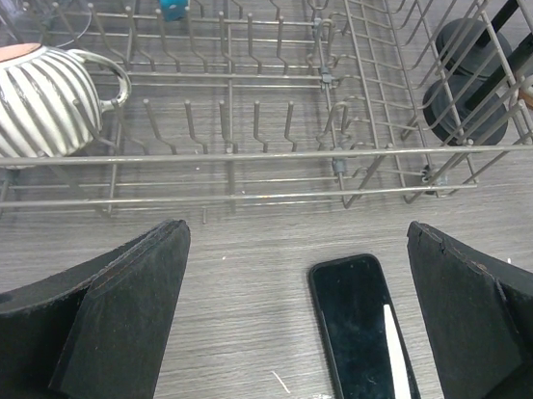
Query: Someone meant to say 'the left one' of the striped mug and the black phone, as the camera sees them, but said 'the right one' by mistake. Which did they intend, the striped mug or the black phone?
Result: The striped mug.
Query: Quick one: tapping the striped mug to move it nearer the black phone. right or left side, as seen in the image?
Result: Left.
